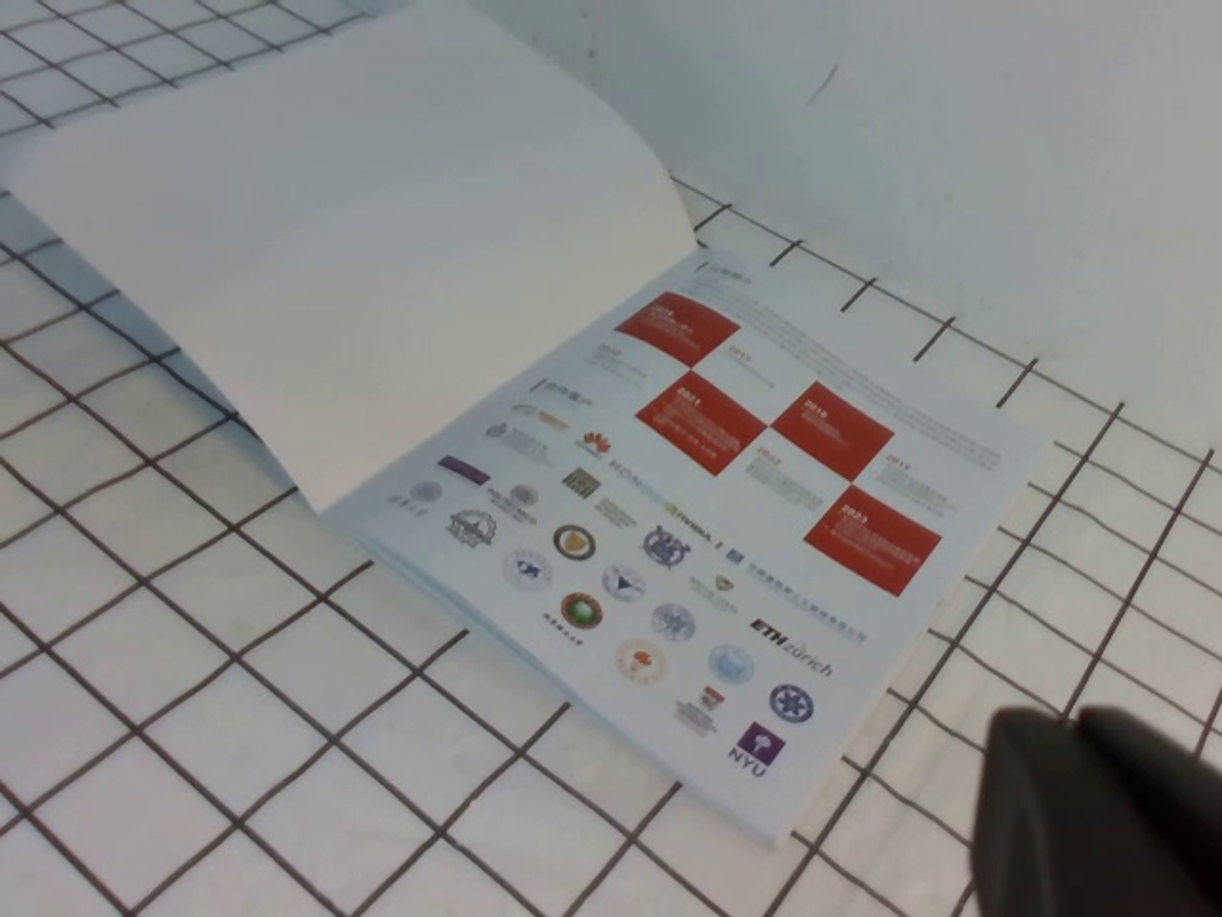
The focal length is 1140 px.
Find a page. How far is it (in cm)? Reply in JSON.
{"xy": [365, 230], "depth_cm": 51.9}
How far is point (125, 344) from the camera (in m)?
0.495
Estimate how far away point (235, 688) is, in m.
0.394
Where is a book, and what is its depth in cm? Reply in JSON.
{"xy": [707, 518], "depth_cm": 48.6}
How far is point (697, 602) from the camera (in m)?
0.454
